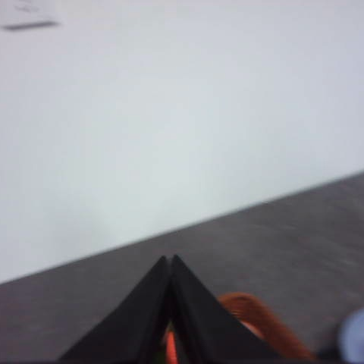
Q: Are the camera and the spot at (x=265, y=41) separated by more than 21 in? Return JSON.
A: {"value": true}
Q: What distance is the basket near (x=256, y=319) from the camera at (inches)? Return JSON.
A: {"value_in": 20.5}
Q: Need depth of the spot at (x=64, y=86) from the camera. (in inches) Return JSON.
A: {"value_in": 26.0}
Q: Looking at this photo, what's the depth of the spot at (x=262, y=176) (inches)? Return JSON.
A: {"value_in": 36.1}
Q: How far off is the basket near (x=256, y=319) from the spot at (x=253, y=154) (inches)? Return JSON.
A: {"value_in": 18.0}
